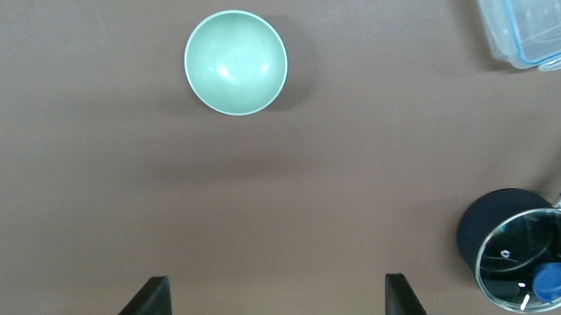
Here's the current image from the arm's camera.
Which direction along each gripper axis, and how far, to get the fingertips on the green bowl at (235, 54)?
8 centimetres to the left, then 15 centimetres up, then 37 centimetres forward
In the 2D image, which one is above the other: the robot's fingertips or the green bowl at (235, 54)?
the green bowl at (235, 54)
